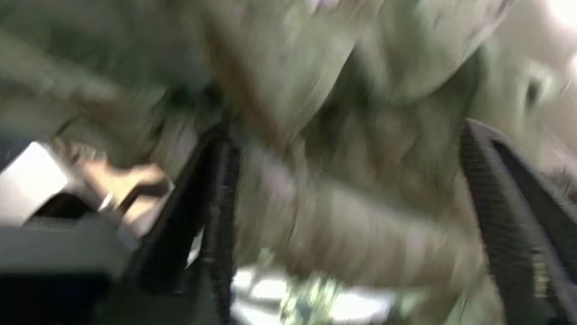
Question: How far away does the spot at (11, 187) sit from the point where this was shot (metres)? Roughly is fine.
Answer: 0.48 m, roughly.

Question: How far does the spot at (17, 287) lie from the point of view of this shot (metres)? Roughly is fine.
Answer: 0.32 m or so.

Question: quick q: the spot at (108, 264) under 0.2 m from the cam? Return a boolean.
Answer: False

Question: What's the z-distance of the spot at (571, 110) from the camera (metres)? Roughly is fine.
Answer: It's about 0.29 m away.

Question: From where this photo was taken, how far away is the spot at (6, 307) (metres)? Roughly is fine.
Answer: 0.32 m, roughly.

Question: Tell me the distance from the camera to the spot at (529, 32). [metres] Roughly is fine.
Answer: It's about 0.32 m away.

